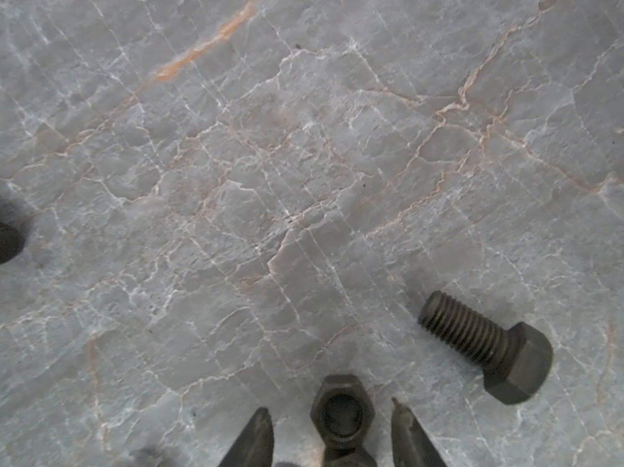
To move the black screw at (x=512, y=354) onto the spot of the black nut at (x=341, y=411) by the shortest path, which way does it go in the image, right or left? left
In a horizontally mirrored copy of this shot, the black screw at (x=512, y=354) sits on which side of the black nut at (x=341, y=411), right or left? left
